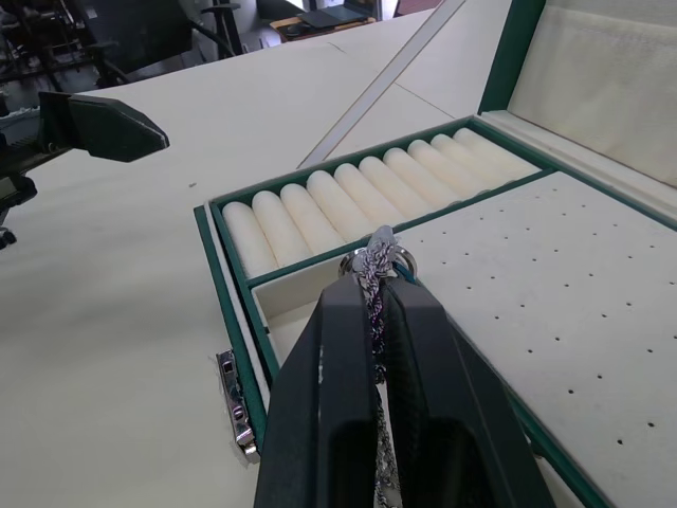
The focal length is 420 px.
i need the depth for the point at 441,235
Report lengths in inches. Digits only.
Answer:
6.8
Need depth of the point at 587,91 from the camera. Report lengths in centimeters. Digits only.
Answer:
20.1
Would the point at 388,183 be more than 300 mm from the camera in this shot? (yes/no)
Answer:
No
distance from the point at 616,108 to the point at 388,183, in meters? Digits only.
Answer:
0.111
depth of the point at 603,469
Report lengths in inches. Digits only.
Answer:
4.0
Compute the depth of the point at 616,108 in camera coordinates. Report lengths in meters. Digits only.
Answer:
0.191
